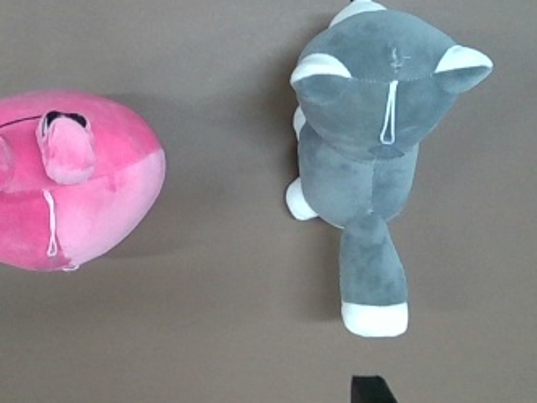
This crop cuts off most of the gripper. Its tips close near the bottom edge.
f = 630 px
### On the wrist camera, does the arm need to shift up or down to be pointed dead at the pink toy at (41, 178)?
Up

